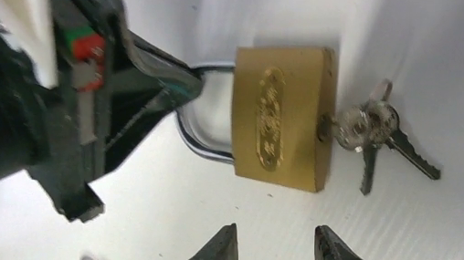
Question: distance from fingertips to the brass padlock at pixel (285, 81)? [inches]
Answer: About 2.7 inches from the brass padlock at pixel (285, 81).

